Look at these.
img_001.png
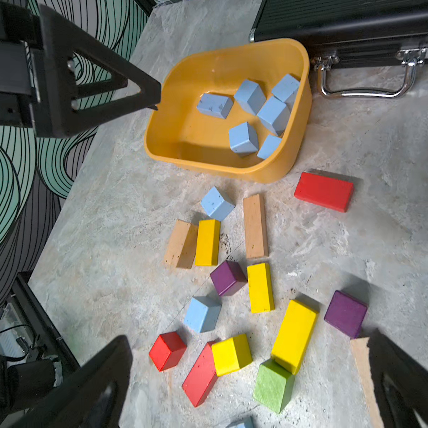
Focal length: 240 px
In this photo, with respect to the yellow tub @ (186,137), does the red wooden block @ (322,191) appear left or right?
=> right
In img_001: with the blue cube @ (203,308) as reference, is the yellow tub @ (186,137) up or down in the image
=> up
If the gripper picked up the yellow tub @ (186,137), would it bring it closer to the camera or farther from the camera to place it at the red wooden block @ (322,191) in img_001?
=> closer
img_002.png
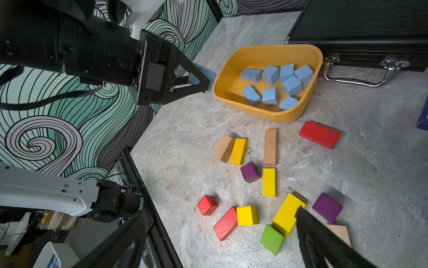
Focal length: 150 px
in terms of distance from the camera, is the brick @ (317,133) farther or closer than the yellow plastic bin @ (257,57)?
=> closer
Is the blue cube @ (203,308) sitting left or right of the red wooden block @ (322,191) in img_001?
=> left
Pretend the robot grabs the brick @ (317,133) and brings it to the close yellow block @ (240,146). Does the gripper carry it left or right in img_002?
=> left
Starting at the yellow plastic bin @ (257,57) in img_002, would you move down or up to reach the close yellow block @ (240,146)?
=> down
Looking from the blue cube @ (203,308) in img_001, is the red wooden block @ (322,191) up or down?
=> up
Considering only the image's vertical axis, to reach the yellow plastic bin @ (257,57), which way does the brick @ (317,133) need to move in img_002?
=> up
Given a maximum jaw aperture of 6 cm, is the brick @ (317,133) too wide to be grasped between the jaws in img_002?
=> no
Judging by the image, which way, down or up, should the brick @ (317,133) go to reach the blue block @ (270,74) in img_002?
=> up
